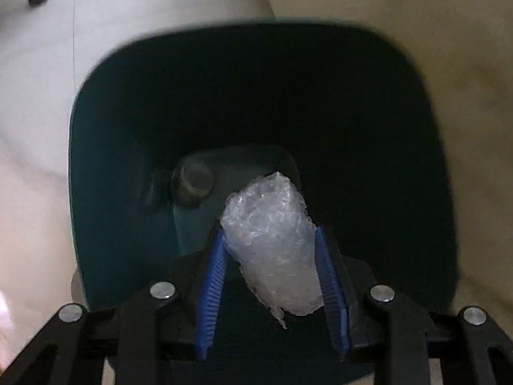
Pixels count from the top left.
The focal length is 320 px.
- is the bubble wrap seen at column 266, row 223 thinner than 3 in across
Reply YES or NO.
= YES
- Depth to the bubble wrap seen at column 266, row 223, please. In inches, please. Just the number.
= 4.2
